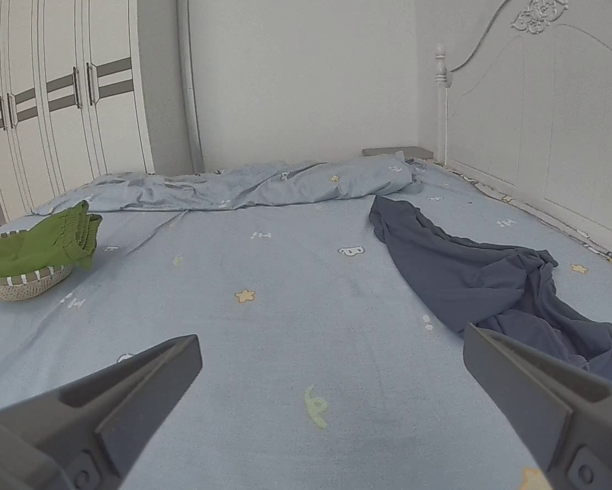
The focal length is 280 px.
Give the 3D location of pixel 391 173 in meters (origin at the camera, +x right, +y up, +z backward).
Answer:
(0.290, 0.237, -0.918)

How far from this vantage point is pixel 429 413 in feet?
0.85

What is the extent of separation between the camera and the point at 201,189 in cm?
94.9

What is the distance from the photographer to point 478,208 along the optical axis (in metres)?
0.73

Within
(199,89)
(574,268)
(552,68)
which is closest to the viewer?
(574,268)

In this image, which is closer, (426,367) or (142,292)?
(426,367)

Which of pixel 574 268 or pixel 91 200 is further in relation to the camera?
pixel 91 200

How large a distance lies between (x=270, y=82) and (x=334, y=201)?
4.065 feet

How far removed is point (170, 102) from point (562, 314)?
6.479 feet

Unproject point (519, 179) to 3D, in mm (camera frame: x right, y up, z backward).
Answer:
(658, 181, -720)

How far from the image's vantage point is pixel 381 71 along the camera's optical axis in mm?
1600

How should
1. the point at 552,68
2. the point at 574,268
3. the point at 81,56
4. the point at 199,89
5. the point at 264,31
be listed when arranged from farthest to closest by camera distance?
1. the point at 199,89
2. the point at 264,31
3. the point at 81,56
4. the point at 552,68
5. the point at 574,268

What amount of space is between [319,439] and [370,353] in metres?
0.13

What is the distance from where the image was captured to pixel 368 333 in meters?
0.38

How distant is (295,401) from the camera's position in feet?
0.97

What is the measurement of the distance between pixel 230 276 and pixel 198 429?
0.30 m

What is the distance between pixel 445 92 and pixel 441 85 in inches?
1.65

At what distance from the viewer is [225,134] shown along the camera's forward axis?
182.6 centimetres

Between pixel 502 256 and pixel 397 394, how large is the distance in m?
0.31

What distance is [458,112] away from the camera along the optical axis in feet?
3.37

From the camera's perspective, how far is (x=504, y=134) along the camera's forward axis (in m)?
0.75

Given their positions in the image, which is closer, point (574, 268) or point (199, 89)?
point (574, 268)

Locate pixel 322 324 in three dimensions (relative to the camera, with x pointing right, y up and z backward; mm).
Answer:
(22, -113, -403)
